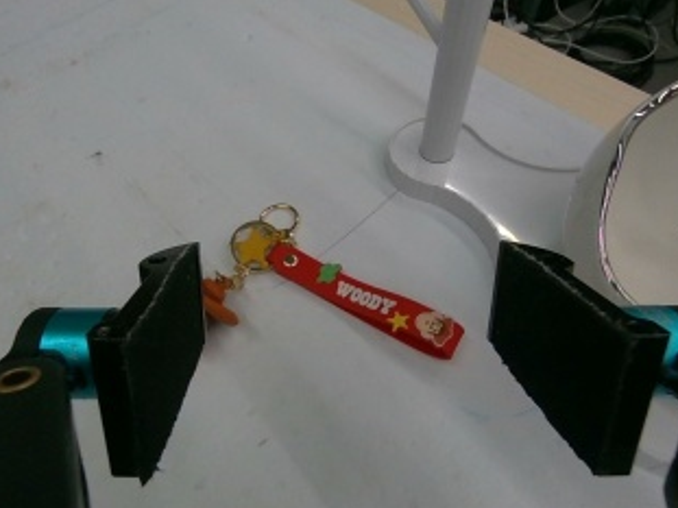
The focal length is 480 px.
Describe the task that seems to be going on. The gripper seems to be approaching the keychain with the red strap, perhaps to pick it up.
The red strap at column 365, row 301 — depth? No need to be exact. Around 24 cm.
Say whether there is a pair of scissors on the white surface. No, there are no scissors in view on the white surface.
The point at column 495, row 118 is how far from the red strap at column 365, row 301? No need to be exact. Around 16 cm, point to point.
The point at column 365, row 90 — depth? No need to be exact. Around 33 cm.
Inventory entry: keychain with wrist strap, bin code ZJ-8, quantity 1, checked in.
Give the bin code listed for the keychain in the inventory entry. ZJ-8
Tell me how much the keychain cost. I can't tell the keychain's price from the photo.
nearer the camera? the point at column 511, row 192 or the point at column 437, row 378 the point at column 437, row 378
